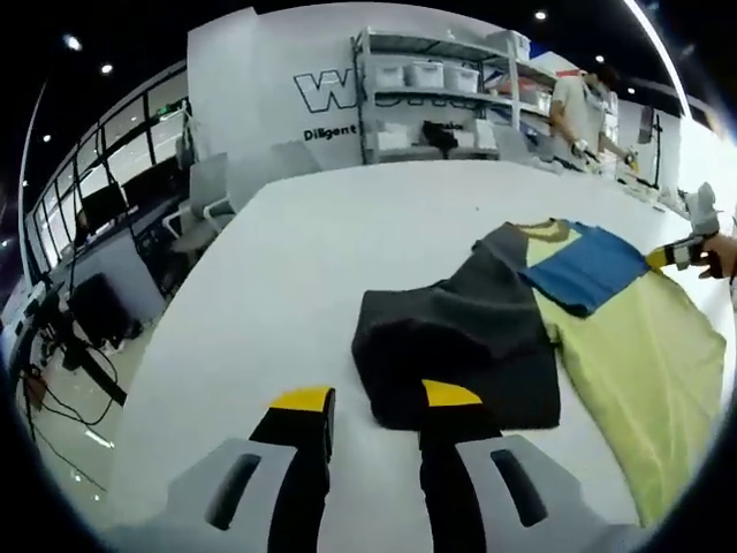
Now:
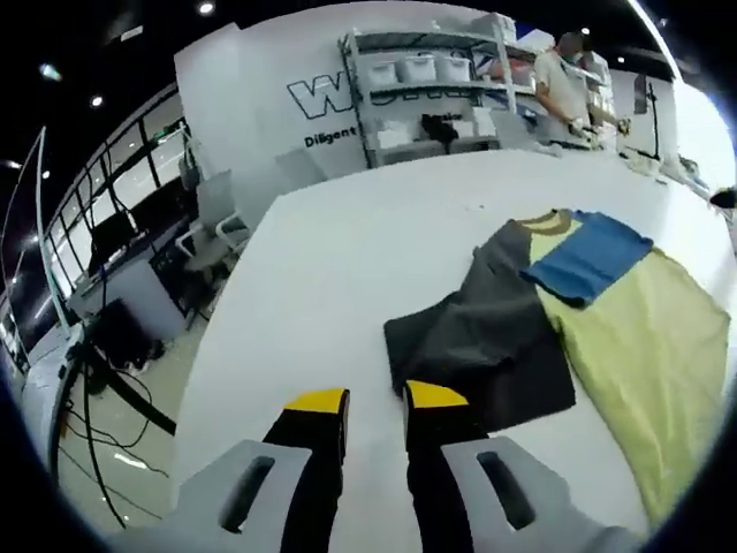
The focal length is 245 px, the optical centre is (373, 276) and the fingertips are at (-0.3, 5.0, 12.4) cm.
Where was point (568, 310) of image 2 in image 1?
[567, 317]
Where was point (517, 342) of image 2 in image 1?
[510, 348]
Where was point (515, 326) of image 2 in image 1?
[510, 328]
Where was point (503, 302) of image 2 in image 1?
[499, 302]
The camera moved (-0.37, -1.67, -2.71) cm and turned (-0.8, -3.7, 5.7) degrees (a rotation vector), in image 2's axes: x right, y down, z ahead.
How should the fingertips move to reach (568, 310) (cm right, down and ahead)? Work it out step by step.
In image 1: (567, 317)
Lens distortion: significant, but it mostly cancels in the depth
With the camera's turn undone = (567, 317) rotated by (0.8, 3.7, -5.7) degrees = (597, 294)
Disparity in x = 597 - 568 = 29 px
Pixels from centre = 597 - 373 = 224 px
Depth = (focal length * move right - pixels from centre * move ahead) / disparity = (245 * (-0.37) - 224 * (-2.71)) / 29 = (-90.65 - (-607.04)) / 29 = 516.39 / 29 = 17.8 cm
Right of the camera ≈ 18.7 cm
Down from the camera ≈ 3.3 cm
Offset = (right, down, depth) - fingertips = (18.7, 3.3, 17.8) - (-0.3, 5.0, 12.4) = (19.0, -1.7, 5.4) cm
Between the fingers? no
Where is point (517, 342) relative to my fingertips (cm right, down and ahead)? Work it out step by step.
In image 1: (510, 348)
Lens distortion: too large to triangulate
Depth by eye ≈ 17.7 cm
Right of the camera ≈ 12.3 cm
Down from the camera ≈ 5.6 cm
Offset = (right, down, depth) - fingertips = (12.3, 5.6, 17.7) - (-0.3, 5.0, 12.4) = (12.6, 0.6, 5.3) cm
Between the fingers? no
